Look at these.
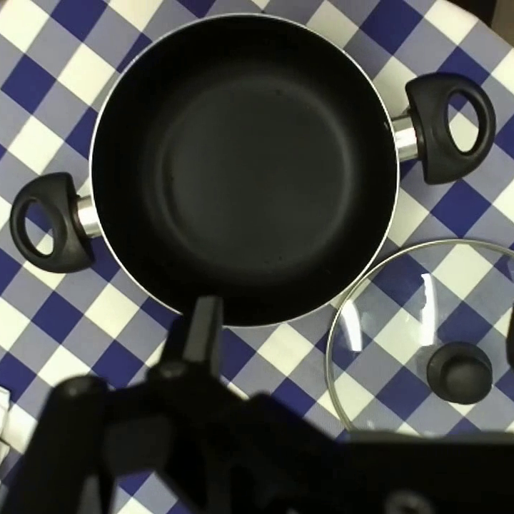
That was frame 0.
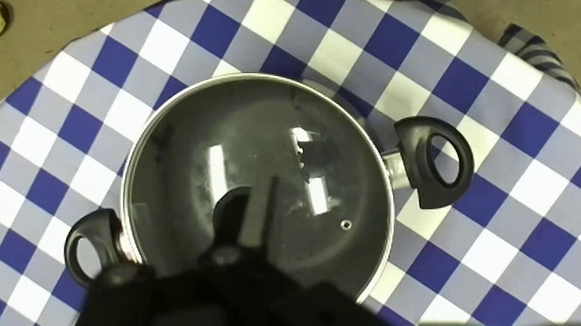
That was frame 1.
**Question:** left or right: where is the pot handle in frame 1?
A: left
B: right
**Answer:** B

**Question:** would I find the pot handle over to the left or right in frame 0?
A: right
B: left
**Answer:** B

